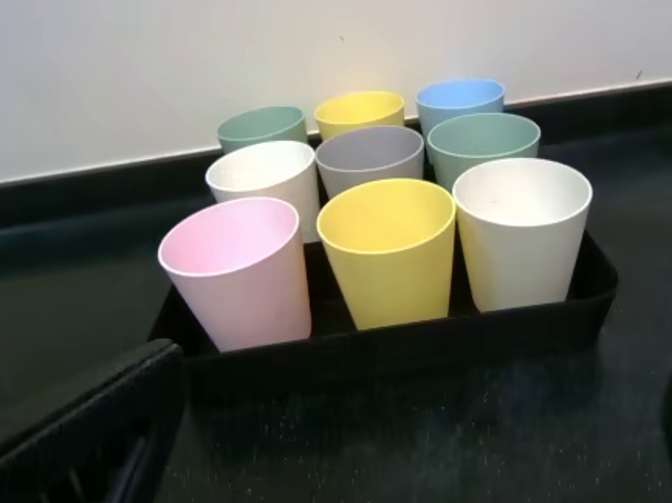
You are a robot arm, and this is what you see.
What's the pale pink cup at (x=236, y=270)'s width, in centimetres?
I'd estimate 6.8 cm.

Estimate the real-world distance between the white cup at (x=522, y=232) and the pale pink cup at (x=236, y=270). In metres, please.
It's about 0.138 m.

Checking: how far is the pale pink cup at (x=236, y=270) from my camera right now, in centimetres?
Maybe 23.8 cm.

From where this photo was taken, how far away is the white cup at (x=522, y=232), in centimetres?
Roughly 24.0 cm from the viewpoint.

